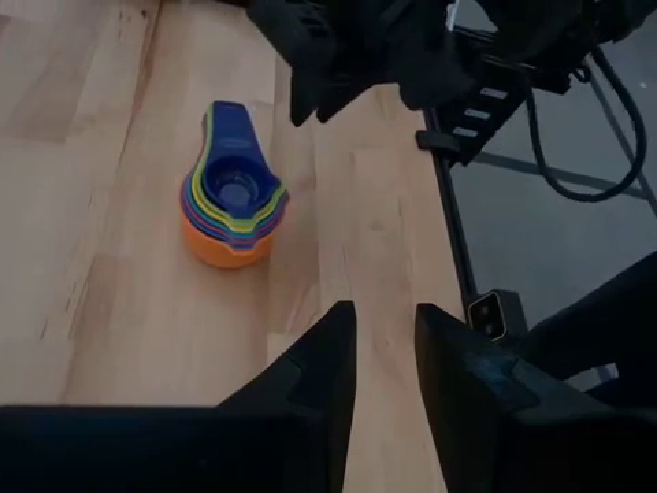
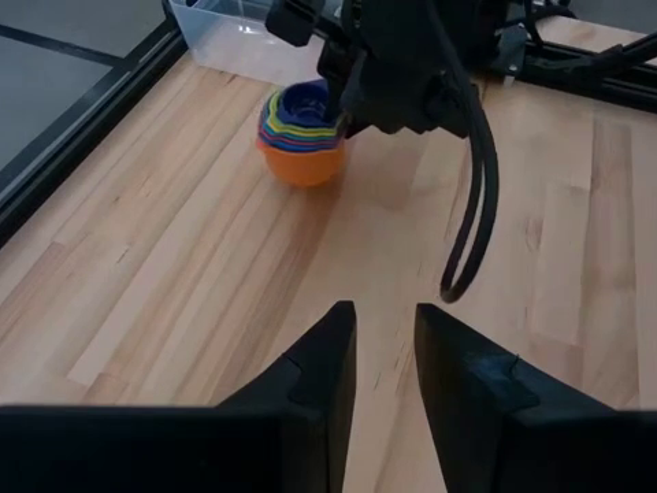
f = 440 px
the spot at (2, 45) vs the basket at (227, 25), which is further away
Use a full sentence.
Comparing the spot at (2, 45) with the basket at (227, 25), the object at greater depth is the spot at (2, 45).
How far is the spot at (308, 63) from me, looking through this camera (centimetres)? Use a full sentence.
Relative to the camera, the spot at (308, 63) sits at a depth of 51.8 cm.
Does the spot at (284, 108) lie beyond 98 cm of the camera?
No.
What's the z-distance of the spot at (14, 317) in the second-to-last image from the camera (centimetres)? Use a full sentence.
Measured from the camera, the spot at (14, 317) in the second-to-last image is 32.5 cm away.
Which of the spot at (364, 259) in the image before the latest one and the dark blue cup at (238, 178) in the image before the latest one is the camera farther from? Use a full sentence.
Between the spot at (364, 259) in the image before the latest one and the dark blue cup at (238, 178) in the image before the latest one, the more distant from the lens is the spot at (364, 259) in the image before the latest one.
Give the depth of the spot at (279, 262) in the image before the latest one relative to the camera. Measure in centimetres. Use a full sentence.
The range from the camera to the spot at (279, 262) in the image before the latest one is 40.8 cm.
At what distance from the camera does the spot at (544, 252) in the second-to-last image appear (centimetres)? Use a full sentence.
The distance between the lens and the spot at (544, 252) in the second-to-last image is 169.8 cm.
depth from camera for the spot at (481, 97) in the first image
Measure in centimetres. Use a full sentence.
Looking through the camera, the spot at (481, 97) in the first image is about 69.7 cm away.
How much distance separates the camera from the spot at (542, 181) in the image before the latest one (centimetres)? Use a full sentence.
The camera is separated from the spot at (542, 181) in the image before the latest one by 192.5 cm.
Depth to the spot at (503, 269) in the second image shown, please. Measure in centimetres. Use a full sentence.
The spot at (503, 269) in the second image shown has a depth from the camera of 41.1 cm.
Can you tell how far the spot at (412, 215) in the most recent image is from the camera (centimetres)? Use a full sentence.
Looking through the camera, the spot at (412, 215) in the most recent image is about 44.7 cm away.
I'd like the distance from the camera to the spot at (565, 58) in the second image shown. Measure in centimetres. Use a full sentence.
The estimated depth of the spot at (565, 58) in the second image shown from the camera is 56.8 cm.
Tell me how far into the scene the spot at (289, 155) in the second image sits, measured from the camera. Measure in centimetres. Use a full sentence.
Along the camera's viewing axis, the spot at (289, 155) in the second image is 39.8 cm out.
